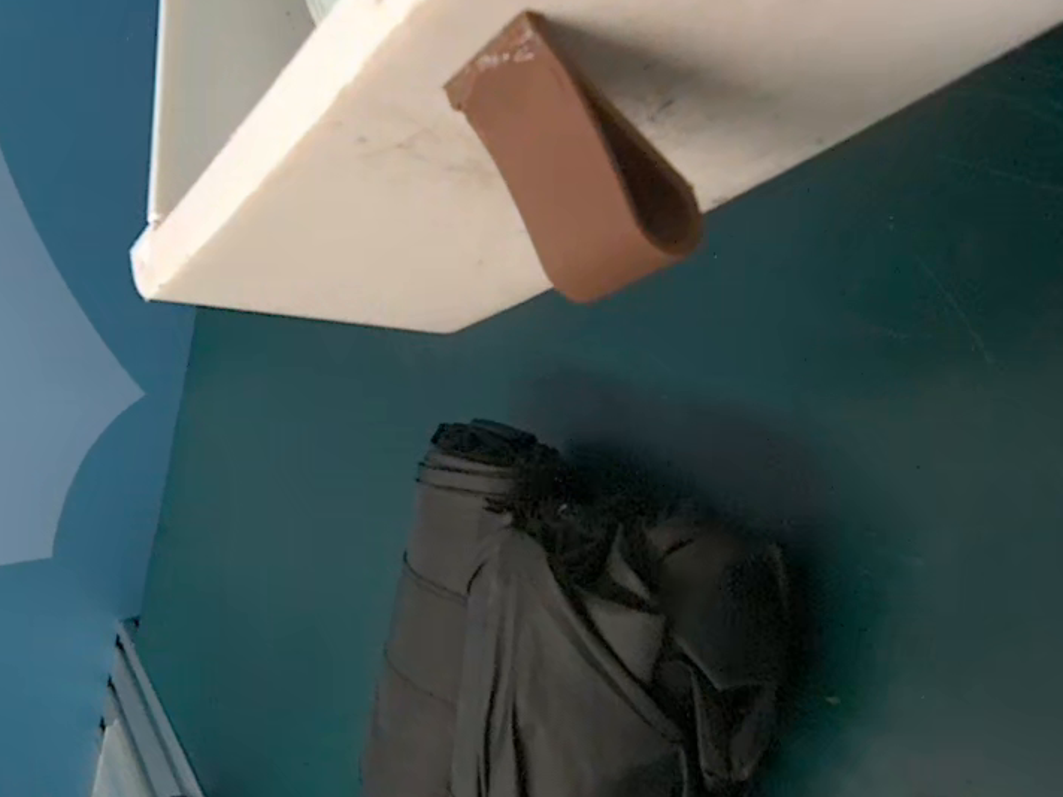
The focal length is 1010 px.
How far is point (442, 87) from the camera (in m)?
0.148
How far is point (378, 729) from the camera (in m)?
0.297
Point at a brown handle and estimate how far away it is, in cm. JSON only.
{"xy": [602, 197], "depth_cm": 12.3}
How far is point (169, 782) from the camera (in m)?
0.621
